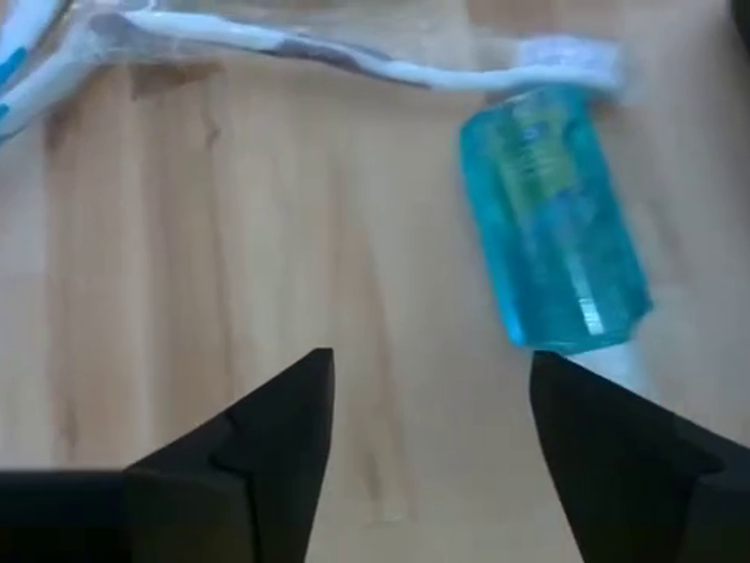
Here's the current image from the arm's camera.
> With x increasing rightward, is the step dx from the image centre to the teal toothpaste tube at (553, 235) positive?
Yes.
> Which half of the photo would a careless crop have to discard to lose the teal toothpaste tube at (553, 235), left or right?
Right.
